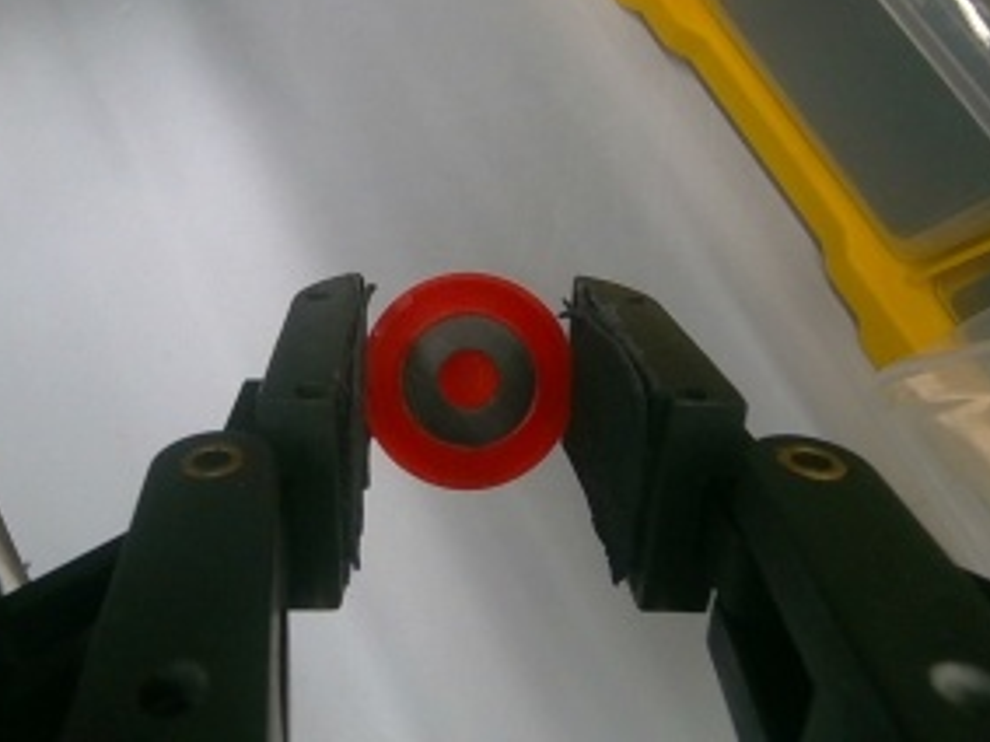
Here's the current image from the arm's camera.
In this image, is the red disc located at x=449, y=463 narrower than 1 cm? Nope
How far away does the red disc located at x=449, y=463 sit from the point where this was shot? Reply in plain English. Roughly 8.7 cm from the viewpoint.
